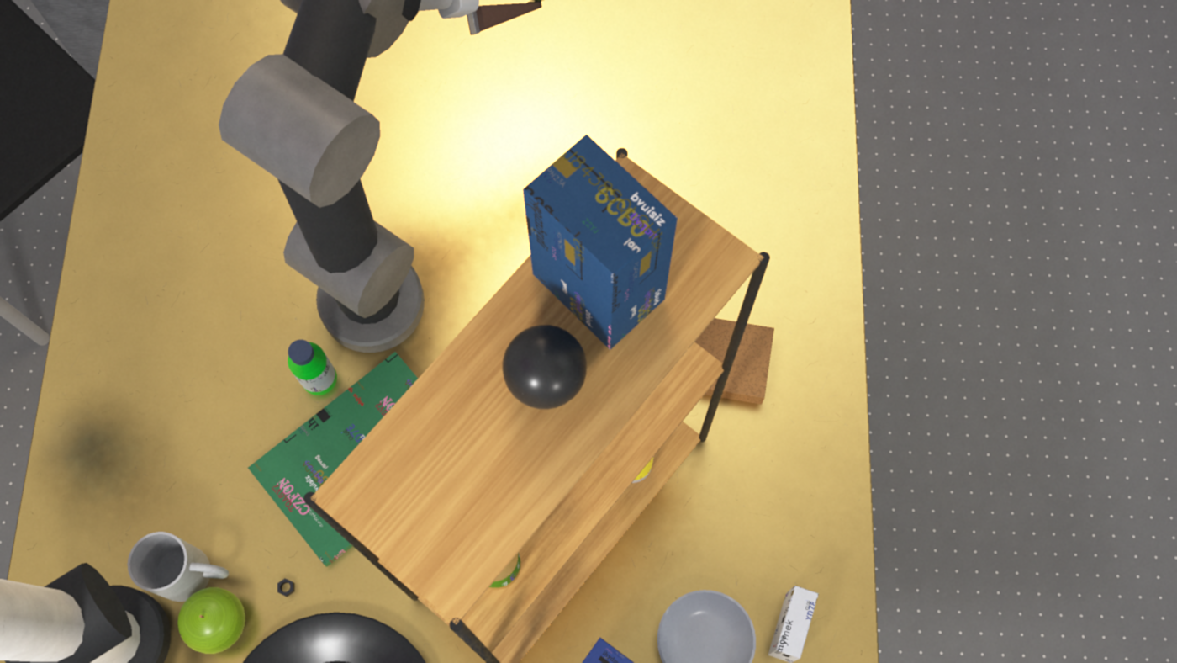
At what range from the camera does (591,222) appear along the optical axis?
0.888 m

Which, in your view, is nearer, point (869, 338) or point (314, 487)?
point (314, 487)

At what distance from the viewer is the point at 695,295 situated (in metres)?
1.048

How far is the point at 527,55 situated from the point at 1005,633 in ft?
4.712

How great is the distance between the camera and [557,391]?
968mm

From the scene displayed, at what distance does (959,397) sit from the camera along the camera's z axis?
8.400ft

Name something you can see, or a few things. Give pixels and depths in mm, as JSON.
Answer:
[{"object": "box", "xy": [793, 624], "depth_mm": 1499}, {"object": "nut", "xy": [282, 584], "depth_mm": 1584}]

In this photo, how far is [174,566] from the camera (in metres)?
1.594

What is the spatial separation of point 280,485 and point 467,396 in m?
0.680

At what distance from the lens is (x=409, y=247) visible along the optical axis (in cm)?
153.5

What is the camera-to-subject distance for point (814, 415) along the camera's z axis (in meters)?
1.659

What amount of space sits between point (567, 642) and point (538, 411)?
0.637m

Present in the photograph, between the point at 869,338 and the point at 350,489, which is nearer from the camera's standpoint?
the point at 350,489

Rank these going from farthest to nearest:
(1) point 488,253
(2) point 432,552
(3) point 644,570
(1) point 488,253 > (3) point 644,570 > (2) point 432,552

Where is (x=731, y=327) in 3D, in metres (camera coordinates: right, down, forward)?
(0.189, -0.005, 1.666)

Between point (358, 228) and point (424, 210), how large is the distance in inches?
13.59

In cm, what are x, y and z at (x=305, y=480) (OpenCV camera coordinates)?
(-36.3, 19.0, 161.8)

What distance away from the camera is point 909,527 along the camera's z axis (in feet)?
8.122
